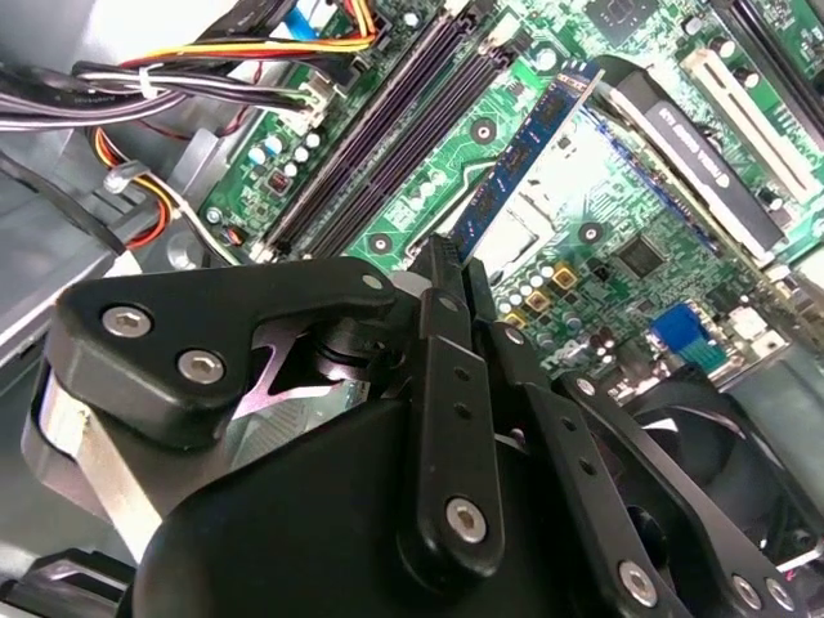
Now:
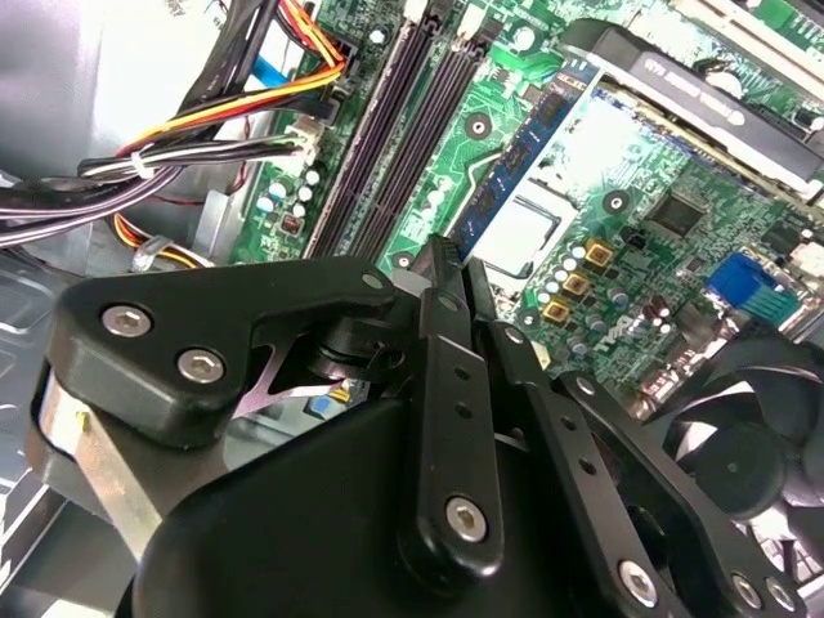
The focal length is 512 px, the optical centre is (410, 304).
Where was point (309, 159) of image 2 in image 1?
[316, 121]
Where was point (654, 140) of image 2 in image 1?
[637, 185]
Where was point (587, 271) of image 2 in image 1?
[550, 291]
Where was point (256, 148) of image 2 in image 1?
[267, 97]
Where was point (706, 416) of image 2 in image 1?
hidden
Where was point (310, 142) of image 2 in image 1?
[322, 105]
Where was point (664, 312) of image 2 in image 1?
[609, 343]
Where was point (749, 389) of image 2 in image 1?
[673, 427]
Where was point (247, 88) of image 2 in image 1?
[275, 34]
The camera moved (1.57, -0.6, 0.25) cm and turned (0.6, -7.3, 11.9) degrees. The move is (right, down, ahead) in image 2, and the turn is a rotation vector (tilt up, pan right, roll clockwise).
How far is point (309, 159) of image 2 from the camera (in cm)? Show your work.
In image 1: (316, 121)
Lens distortion: small
Without the rotation = (316, 121) rotated by (-0.6, 7.3, -11.9) degrees = (348, 147)
Shift in x = 348 − 309 = 39 px
Pixels from centre = 348 − 410 = -62 px
Depth = (focal length × move right − pixels from centre × move ahead) / shift = (512 × 1.57 − (-62) × 0.25) / 39 = (803.84 − (-15.5)) / 39 = 819.34 / 39 = 21.0 cm
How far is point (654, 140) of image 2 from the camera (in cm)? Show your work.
In image 1: (637, 185)
Lens distortion: small
Without the rotation = (637, 185) rotated by (-0.6, 7.3, -11.9) degrees = (687, 129)
Shift in x = 687 − 654 = 33 px
Pixels from centre = 687 − 410 = 277 px
Depth = (focal length × move right − pixels from centre × move ahead) / shift = (512 × 1.57 − 277 × 0.25) / 33 = (803.84 − 69.25) / 33 = 734.59 / 33 = 22.3 cm
